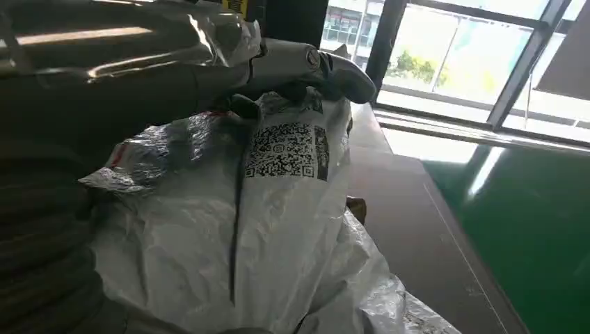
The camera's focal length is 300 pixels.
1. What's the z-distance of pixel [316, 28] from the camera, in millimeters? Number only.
310
